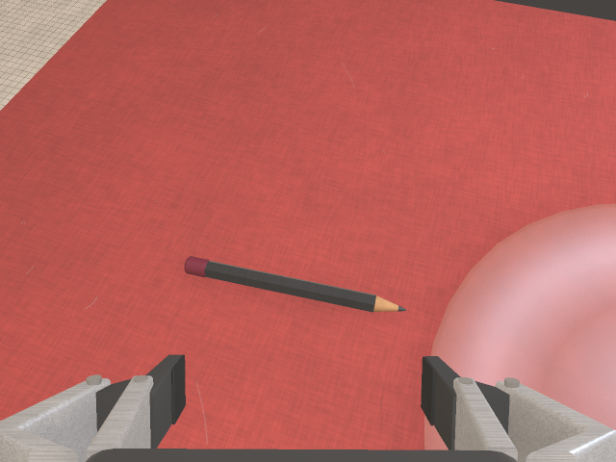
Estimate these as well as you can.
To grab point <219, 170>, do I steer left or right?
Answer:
Left.
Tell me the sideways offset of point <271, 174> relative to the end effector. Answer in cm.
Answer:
Left 2.2 cm.
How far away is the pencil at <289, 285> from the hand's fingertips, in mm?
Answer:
Roughly 75 mm.
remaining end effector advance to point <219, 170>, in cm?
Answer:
Roughly 13.2 cm.
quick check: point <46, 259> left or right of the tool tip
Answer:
Left.
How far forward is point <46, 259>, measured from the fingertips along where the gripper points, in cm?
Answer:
Roughly 9.5 cm.
